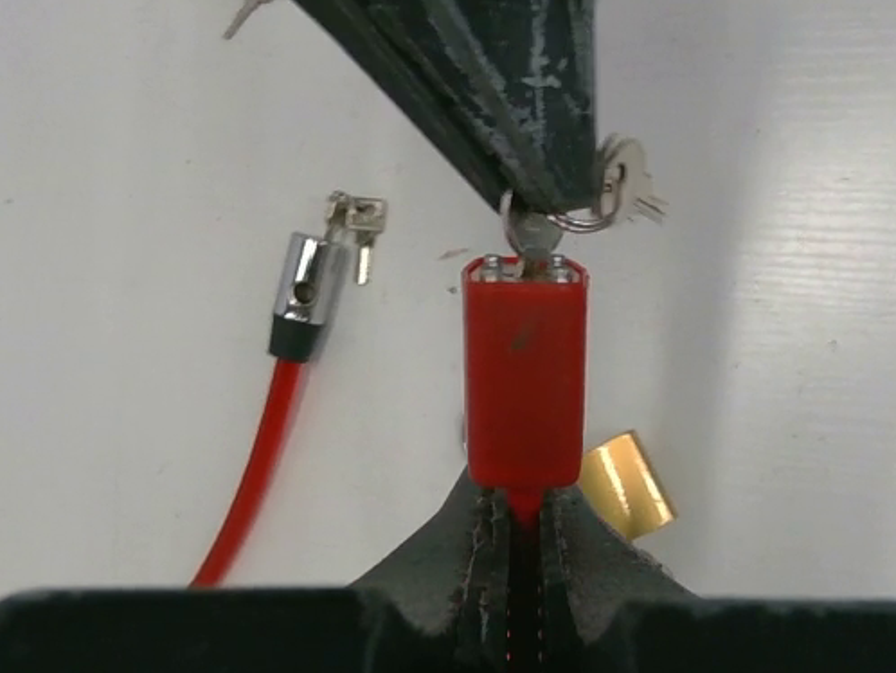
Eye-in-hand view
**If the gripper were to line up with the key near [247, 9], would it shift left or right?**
Left

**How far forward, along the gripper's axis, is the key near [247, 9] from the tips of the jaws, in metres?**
~0.299 m

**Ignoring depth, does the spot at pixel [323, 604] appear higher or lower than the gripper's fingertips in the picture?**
Lower

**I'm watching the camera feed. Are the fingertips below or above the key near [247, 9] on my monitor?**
Below

